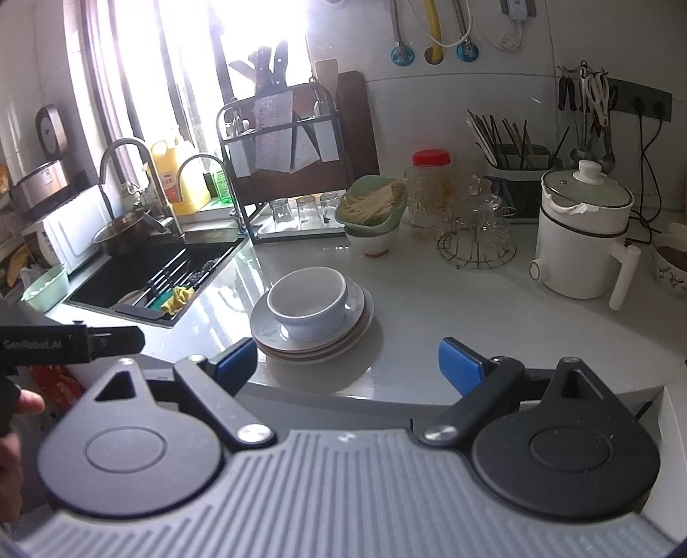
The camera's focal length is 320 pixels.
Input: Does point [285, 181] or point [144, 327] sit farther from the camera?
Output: point [285, 181]
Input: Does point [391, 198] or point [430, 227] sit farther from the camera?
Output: point [430, 227]
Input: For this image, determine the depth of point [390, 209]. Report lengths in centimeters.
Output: 58.6 cm
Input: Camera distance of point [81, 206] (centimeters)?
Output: 96.0 cm
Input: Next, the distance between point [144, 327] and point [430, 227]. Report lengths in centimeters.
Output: 67.5 cm
